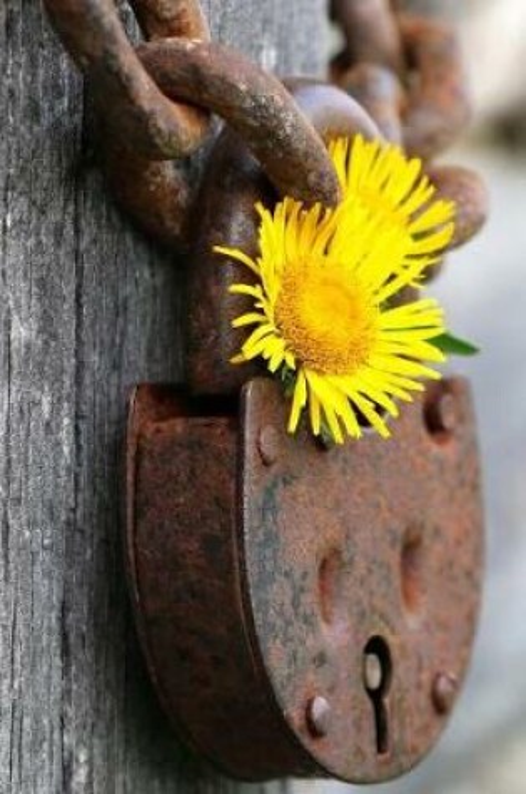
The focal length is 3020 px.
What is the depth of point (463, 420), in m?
0.545
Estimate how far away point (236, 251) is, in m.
0.470
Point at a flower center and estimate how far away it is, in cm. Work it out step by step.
Pixel: (326, 320)
Edges: (289, 271), (361, 365)
Apparent span = sqrt((361 - 289)^2 + (365 - 271)^2) = 118 px
True span ≈ 1.9 cm
Distance = focal length * true span / apparent span = 3020 * 1.9 / 118 = 48.6 cm
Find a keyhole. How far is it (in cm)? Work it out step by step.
Pixel: (378, 687)
Edges: (376, 637), (383, 754)
Apparent span = sqrt((383 - 376)^2 + (754 - 637)^2) = 117 px
True span ≈ 2.0 cm
Distance = focal length * true span / apparent span = 3020 * 2.0 / 117 = 51.6 cm
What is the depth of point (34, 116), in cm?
45.8
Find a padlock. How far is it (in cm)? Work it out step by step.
Pixel: (298, 540)
Edges: (222, 134), (338, 776)
Apparent span = sqrt((338 - 222)^2 + (776 - 134)^2) = 652 px
True span ≈ 10.4 cm
Distance = focal length * true span / apparent span = 3020 * 10.4 / 652 = 48.2 cm
